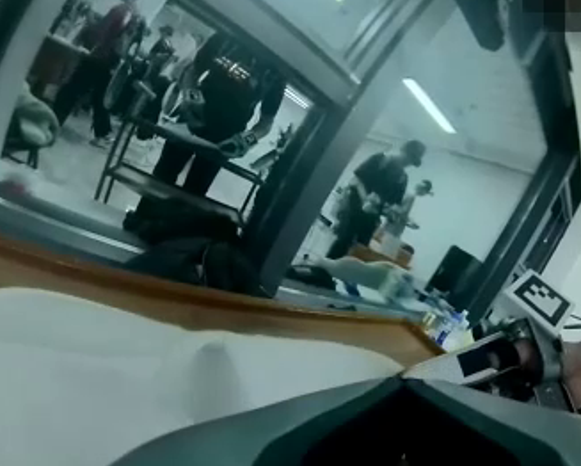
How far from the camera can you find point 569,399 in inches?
4.69

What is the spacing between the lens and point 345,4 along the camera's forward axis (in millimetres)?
635

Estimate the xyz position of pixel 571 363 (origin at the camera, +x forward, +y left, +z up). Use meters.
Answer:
(0.128, -0.230, -0.117)

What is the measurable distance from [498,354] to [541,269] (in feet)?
9.049

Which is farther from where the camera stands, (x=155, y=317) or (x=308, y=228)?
(x=308, y=228)

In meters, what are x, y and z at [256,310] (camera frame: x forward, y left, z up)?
(0.290, 0.038, -0.081)

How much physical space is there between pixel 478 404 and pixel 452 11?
941 millimetres

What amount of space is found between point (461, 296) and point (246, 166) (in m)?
1.717

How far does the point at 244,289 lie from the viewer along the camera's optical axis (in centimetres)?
65.7

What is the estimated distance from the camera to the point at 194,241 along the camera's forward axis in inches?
25.51

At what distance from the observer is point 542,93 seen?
109.7 centimetres

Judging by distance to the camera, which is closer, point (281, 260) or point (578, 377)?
point (578, 377)

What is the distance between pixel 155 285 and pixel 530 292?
0.344 metres

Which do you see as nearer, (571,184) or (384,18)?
(384,18)

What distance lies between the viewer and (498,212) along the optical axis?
5.107ft

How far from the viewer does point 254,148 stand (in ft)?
3.036

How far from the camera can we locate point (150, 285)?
23.8 cm

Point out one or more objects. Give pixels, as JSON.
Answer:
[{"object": "slipper", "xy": [91, 385]}]
